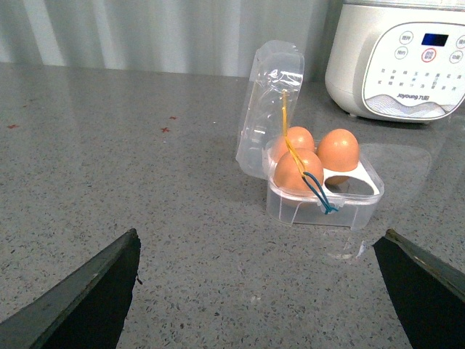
box pixel:
x=349, y=208
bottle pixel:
Bottle not found.
